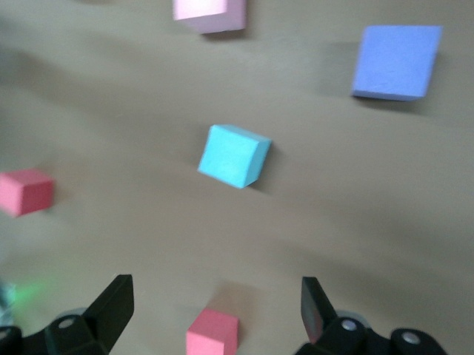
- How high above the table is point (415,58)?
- 6.5 cm
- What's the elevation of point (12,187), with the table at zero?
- 6.4 cm
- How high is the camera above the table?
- 37.5 cm
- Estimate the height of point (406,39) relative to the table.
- 6.5 cm
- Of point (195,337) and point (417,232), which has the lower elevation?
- Point (417,232)
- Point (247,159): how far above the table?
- 6.0 cm
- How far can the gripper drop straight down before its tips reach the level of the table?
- 23.8 cm
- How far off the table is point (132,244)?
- 0.0 cm
